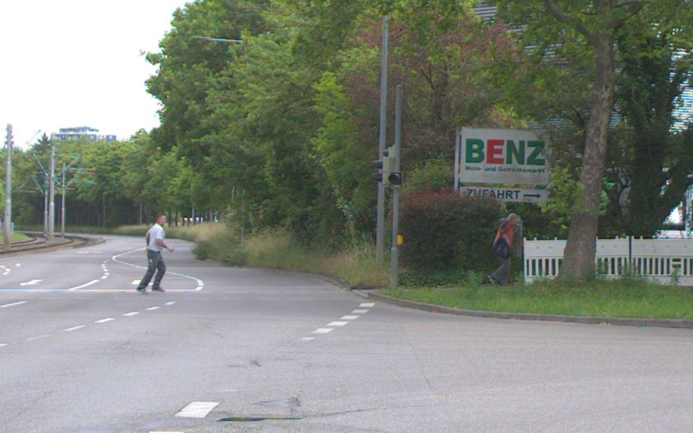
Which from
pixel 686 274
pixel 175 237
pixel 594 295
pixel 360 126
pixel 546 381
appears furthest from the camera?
pixel 360 126

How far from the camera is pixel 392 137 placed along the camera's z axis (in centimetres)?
5971

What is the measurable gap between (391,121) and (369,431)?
135 feet

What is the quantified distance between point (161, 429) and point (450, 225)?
119 ft

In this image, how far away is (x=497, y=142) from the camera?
5525 centimetres

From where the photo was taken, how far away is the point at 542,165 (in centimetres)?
5520

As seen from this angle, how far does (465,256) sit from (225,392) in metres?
34.5

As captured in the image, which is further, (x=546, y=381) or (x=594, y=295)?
(x=594, y=295)

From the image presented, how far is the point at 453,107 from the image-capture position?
59.5 metres

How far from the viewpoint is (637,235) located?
53.6 meters

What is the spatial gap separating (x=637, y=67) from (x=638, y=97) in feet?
6.02

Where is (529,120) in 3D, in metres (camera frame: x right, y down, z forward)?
(4.38, -2.28, 58.11)

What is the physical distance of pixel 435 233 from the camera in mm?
53451

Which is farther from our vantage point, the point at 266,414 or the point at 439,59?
the point at 439,59

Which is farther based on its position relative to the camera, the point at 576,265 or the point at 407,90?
the point at 407,90

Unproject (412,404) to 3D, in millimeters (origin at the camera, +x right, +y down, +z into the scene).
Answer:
(555, 1563, 20420)

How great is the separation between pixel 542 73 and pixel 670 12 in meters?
3.64

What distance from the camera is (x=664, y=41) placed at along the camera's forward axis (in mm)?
50553

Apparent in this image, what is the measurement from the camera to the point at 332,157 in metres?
65.9

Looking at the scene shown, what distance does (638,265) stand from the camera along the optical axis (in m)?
49.1

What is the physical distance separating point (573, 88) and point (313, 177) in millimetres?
24887

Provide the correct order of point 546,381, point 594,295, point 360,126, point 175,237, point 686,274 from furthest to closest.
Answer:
point 360,126
point 175,237
point 686,274
point 594,295
point 546,381

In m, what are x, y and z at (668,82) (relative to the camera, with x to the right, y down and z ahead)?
(7.15, -2.97, 54.13)
